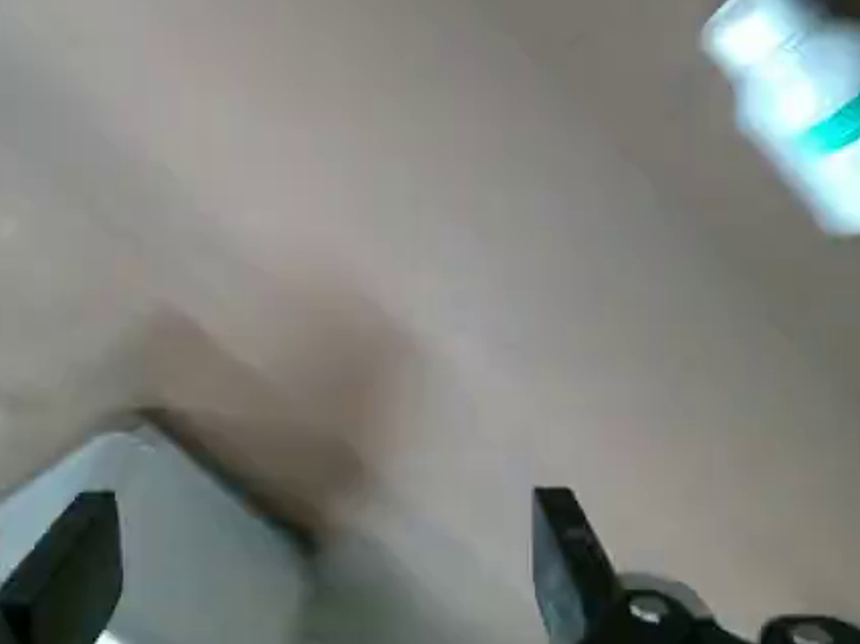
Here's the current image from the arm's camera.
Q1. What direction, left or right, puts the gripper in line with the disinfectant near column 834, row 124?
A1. right

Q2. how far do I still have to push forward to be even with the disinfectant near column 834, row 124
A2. 130 millimetres

